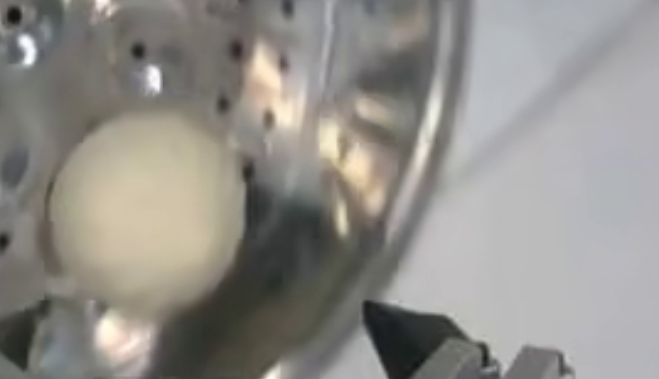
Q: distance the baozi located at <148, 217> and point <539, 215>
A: approximately 37.5cm
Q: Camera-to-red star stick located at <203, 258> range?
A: I can't find the red star stick in this picture.
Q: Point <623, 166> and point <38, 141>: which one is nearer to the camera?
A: point <38, 141>
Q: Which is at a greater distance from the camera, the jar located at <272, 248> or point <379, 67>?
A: No jar in view, so I can't say.
